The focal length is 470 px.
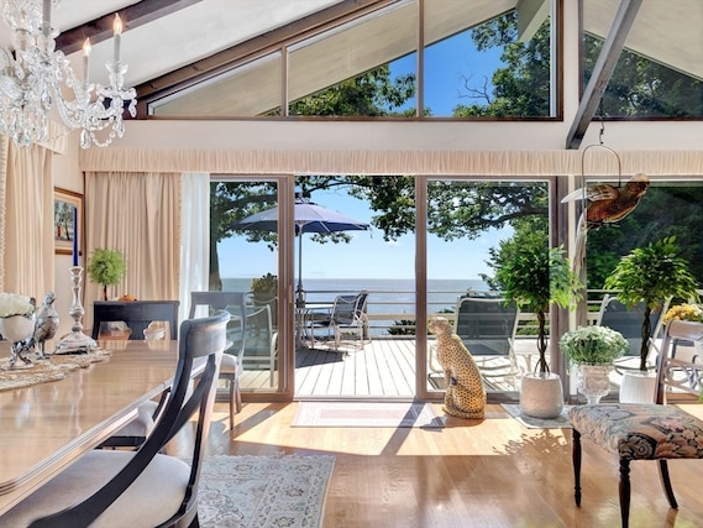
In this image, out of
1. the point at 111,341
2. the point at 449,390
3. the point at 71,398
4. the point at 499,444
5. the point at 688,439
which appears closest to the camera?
the point at 71,398

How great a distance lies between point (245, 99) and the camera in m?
4.21

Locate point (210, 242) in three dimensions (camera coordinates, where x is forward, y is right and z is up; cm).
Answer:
(418, -124, 18)

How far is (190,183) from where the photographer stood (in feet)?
13.5

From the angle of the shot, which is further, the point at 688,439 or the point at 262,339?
the point at 262,339

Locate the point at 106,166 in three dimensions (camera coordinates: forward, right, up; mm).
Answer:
(3967, -2035, 812)

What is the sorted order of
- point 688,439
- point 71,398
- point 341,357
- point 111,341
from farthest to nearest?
1. point 341,357
2. point 111,341
3. point 688,439
4. point 71,398

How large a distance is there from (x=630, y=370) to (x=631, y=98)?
239cm

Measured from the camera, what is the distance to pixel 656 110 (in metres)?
4.17

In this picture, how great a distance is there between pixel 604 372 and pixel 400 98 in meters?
2.83

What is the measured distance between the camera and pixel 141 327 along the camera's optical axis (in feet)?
10.4

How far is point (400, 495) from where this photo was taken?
2.45 meters

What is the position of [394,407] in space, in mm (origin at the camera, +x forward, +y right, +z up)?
(4042, 370, -1226)

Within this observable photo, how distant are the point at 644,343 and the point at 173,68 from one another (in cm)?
449

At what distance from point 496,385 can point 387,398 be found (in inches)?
38.7

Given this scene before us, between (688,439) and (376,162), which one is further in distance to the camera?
(376,162)

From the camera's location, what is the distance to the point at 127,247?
4.02 m

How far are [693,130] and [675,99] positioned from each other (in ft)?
1.05

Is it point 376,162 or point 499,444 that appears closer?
point 499,444

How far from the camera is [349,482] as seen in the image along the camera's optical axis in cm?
259

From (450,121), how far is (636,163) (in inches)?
64.2

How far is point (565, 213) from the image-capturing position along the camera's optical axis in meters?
4.14

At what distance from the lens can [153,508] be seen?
126 centimetres
